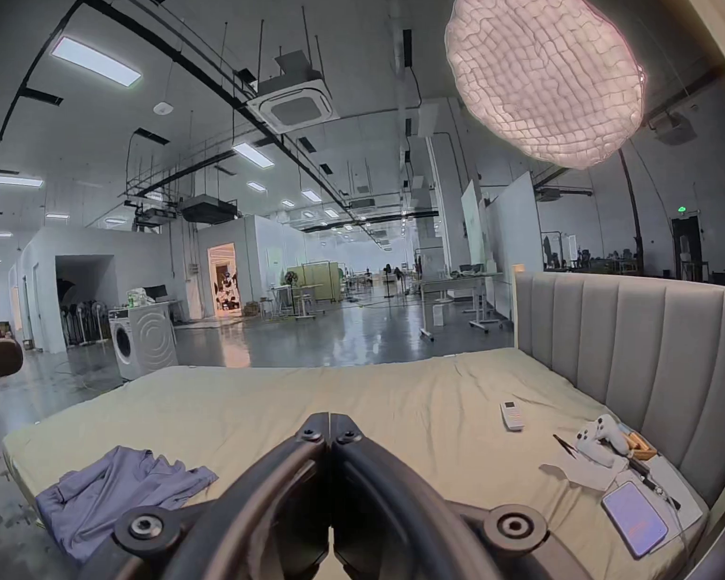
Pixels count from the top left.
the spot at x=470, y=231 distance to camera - 4.295m.
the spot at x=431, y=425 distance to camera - 0.646m.
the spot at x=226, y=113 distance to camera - 4.959m.
